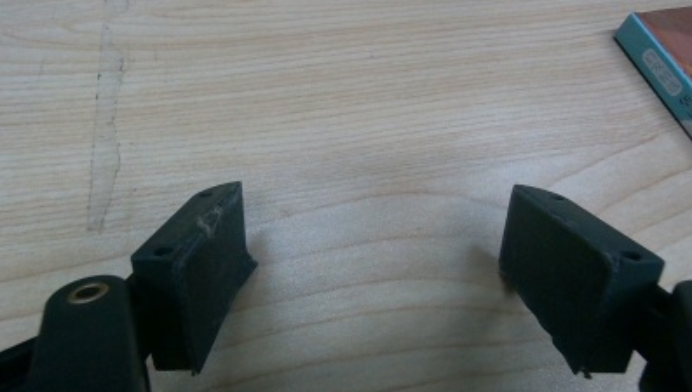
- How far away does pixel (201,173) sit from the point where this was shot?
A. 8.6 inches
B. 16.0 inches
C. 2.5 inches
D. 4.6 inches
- D
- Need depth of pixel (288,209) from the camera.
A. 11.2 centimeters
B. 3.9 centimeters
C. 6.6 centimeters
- A
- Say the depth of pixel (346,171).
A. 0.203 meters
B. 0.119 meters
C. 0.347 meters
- B
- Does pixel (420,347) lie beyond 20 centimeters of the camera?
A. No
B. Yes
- A
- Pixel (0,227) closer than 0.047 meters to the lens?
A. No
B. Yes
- A
